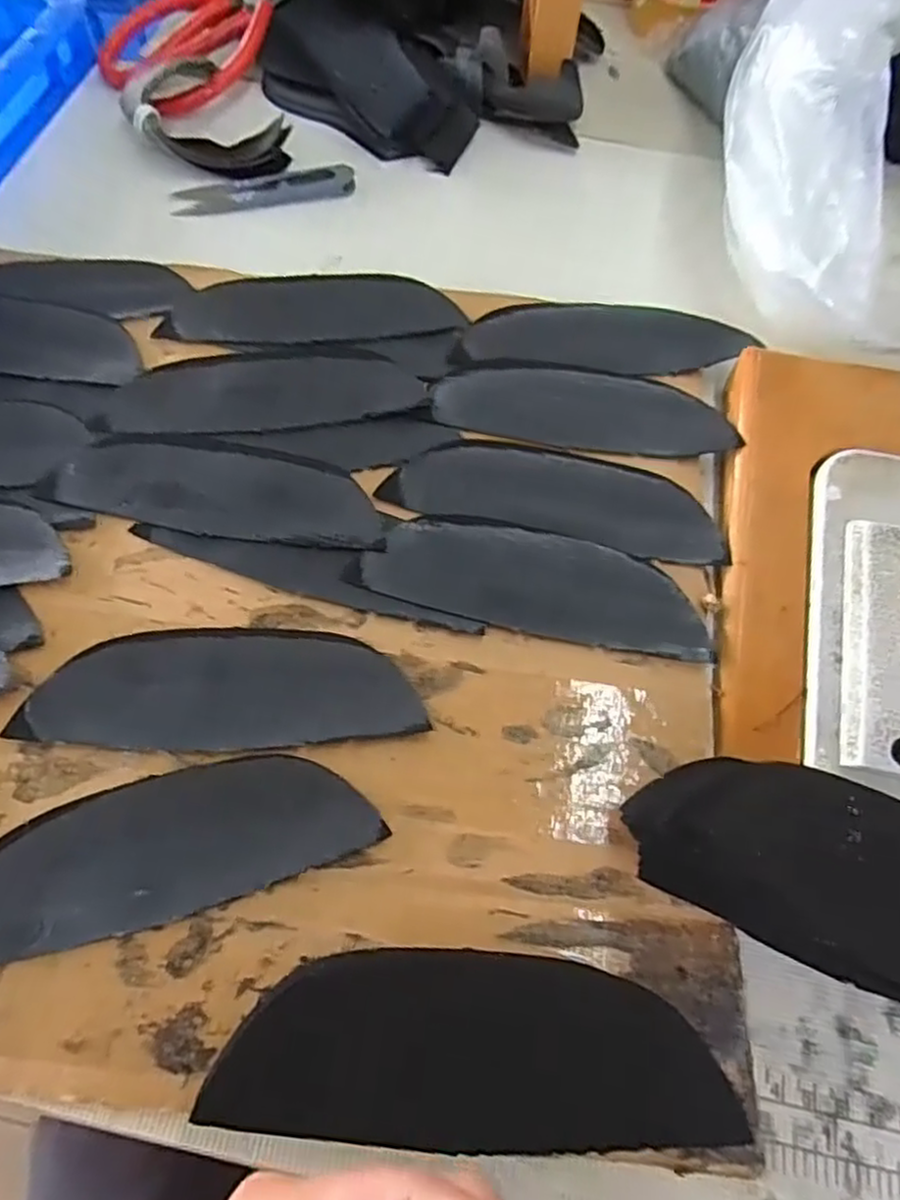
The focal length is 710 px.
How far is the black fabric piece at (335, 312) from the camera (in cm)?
35.9
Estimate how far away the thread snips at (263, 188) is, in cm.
40.4
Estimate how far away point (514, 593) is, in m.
0.288
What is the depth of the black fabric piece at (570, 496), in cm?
31.3
